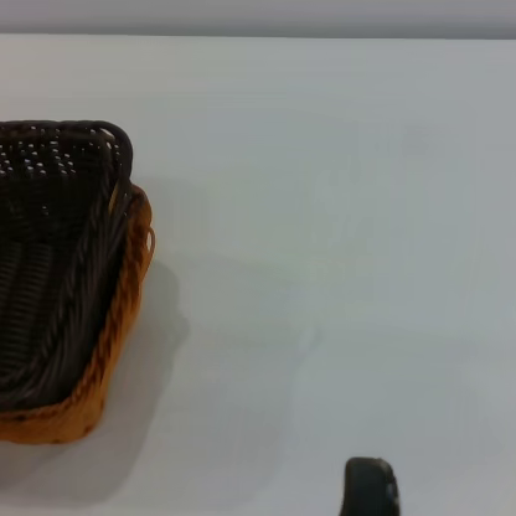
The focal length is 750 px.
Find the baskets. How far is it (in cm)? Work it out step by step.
Location: (3, 285)
Endpoints: (22, 122), (22, 443)
Size in pixels = 443 - 122 = 321 px
True size ≈ 21.5 cm
Distance from the camera = focal length · true size / size in pixels = 750 · 21.5 / 321 = 50.2 cm
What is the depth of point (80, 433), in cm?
48.6
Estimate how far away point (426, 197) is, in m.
0.613
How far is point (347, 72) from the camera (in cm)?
69.6
